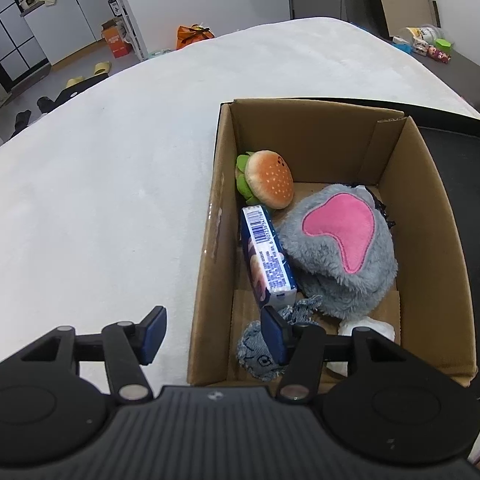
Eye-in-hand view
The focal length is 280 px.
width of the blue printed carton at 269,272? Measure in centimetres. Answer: 2.6
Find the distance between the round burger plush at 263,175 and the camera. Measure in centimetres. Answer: 20.2
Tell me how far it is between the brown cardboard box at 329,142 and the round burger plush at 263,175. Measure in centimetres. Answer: 6.6
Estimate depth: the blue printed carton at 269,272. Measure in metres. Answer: 0.157
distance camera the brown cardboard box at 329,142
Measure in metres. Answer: 0.203
